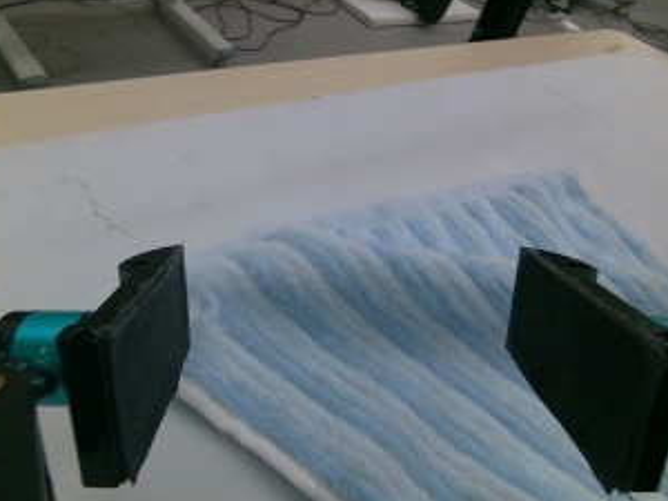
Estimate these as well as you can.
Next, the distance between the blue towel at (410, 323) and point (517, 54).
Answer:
About 330 millimetres
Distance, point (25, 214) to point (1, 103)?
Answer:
About 82 millimetres
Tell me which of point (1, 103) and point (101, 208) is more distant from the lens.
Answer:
Point (1, 103)
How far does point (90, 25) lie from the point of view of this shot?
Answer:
About 1566 millimetres
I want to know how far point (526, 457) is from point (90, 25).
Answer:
About 1849 millimetres
